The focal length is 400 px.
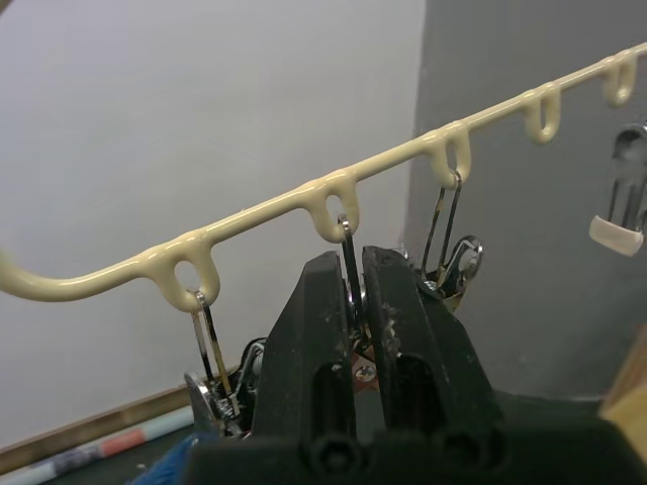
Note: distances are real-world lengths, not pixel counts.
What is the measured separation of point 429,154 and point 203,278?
0.263 ft

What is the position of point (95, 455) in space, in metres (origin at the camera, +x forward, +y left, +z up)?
(0.886, 0.528, -0.486)

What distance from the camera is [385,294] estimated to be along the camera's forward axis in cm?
7.8

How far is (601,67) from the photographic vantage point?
16.1 cm

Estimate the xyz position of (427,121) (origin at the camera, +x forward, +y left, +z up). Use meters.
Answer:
(0.888, -0.222, 0.267)

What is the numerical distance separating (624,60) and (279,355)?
0.596ft

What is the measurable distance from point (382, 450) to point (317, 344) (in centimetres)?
2.2

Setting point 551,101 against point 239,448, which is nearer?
point 239,448

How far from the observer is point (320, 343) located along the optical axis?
68mm

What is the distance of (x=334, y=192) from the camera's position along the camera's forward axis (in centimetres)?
11.6

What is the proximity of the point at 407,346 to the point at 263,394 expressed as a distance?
25mm

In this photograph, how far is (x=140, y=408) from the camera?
0.94 meters

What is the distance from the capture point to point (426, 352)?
0.216 ft

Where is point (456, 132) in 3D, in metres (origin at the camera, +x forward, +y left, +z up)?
(0.131, -0.042, 0.036)

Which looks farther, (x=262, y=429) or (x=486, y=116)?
(x=486, y=116)

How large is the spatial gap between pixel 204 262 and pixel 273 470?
0.222ft

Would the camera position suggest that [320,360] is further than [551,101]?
No

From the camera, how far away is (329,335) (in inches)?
2.75

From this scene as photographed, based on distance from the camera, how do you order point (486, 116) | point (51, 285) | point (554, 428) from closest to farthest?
point (554, 428), point (51, 285), point (486, 116)

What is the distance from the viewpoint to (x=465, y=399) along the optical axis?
0.06 metres

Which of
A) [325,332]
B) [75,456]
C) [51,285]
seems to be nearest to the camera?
[325,332]

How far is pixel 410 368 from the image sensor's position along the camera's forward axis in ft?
0.21
